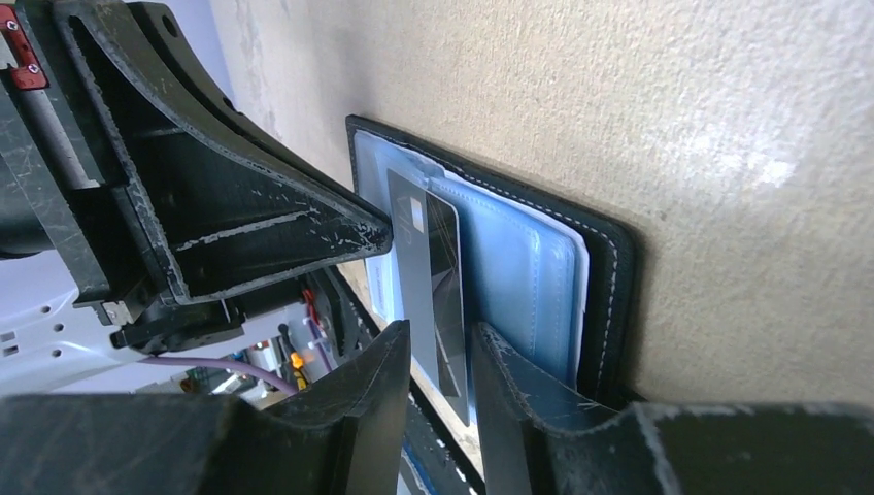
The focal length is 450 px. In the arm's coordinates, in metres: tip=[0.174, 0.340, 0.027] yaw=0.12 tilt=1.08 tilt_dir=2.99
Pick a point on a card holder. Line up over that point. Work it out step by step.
Card holder: pixel (605, 234)
Where the gripper would land: (455, 327)
Error right in the image: about 0.044 m
Error up in the image: about 0.056 m
Image right, in the arm's axes = (cos(yaw), sin(yaw)) = (cos(0.12), sin(0.12)) = (0.993, 0.120)
Image up, in the arm's axes = (-sin(yaw), cos(yaw)) = (-0.120, 0.993)
Move = error right * image right + error up * image up = 0.044 * (0.993, 0.120) + 0.056 * (-0.120, 0.993) = (0.037, 0.061) m
New position = tip + move = (0.174, 0.340) + (0.037, 0.061) = (0.211, 0.401) m
Length of the move = sqrt(0.037^2 + 0.061^2) = 0.071 m
Lined up to begin with (within 0.02 m)? 0.071 >= 0.02, so no
